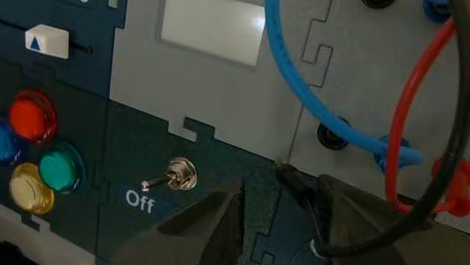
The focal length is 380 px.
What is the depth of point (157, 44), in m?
0.174
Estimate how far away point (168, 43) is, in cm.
17.2
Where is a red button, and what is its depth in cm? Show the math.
Pixel: (32, 110)
Edges: (32, 90), (32, 141)
Apparent size = 141 − 90 = 51 px
Actual size ≈ 2.8 cm
Depth = focal length × actual size ÷ apparent size = 380 × 2.8 ÷ 51 = 20.9 cm
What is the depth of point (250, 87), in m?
0.162
